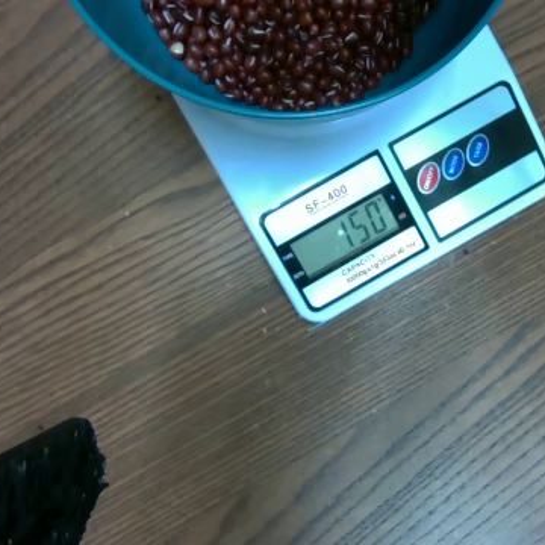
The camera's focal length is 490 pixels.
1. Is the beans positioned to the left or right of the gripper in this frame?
left
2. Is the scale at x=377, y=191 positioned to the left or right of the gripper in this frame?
right
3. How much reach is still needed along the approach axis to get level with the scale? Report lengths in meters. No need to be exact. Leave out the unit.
0.16
